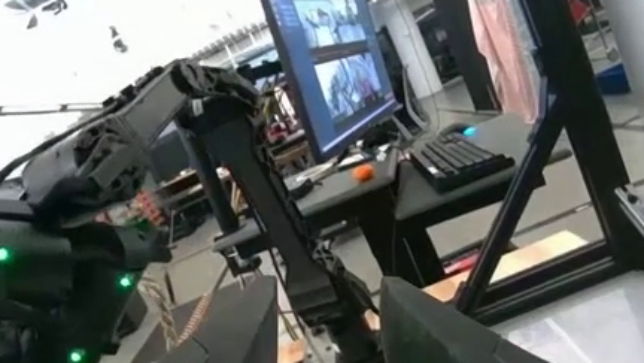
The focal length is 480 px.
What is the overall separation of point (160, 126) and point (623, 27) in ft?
14.043

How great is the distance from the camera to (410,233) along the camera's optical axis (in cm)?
101.8

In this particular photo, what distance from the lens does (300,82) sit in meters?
0.921

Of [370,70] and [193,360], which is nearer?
[193,360]

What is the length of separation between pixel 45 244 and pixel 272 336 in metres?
0.229

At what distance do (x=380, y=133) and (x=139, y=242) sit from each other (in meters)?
1.112

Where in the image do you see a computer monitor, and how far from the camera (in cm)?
[325,42], 107.4 cm

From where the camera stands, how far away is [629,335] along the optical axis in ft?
1.635

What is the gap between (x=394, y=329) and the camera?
92 millimetres

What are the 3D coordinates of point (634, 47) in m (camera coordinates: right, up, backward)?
(2.306, 0.988, -3.804)

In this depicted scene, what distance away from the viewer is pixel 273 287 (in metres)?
0.098

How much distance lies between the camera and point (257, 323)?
77 mm

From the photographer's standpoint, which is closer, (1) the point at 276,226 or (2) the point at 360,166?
(1) the point at 276,226

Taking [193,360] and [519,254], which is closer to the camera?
[193,360]

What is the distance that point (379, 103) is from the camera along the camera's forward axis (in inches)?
52.36

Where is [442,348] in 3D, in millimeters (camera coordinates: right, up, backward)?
(18, -25, -72)

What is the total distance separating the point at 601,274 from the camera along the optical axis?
601 mm

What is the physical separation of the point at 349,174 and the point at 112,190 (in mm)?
901
